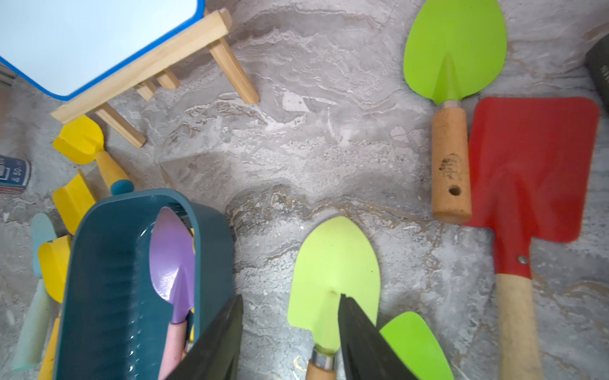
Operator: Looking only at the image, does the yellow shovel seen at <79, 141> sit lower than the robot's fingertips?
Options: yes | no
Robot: no
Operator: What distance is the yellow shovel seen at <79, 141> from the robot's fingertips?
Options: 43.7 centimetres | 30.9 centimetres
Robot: 43.7 centimetres
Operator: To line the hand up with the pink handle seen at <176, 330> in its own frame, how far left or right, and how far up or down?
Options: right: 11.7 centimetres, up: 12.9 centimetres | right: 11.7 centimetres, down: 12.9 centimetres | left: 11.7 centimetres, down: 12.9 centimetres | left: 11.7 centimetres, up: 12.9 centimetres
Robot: left: 11.7 centimetres, down: 12.9 centimetres
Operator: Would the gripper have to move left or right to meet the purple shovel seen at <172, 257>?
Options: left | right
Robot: left
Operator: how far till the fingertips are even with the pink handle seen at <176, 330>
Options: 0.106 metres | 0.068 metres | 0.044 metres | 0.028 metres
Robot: 0.068 metres
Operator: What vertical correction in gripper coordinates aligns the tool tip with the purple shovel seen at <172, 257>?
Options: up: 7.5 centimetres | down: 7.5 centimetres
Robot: down: 7.5 centimetres
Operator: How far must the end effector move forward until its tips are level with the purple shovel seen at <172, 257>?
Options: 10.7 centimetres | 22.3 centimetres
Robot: 10.7 centimetres
